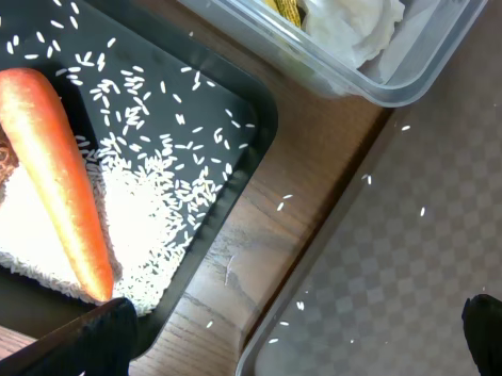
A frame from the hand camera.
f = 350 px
Prompt: Can you tell how far the carrot at (x=30, y=112) is from the camera?
1. 18.4 cm 2. 9.8 cm
Response: 1.

Prompt: need distance the black tray at (x=4, y=297) to the carrot at (x=30, y=112)
1. 6.1 cm 2. 11.4 cm 3. 3.3 cm 4. 1.8 cm
Response: 2.

Prompt: Give me the longest visible dimension of the carrot at (x=30, y=112).
1. 6.3 cm 2. 9.0 cm 3. 13.0 cm
Response: 3.

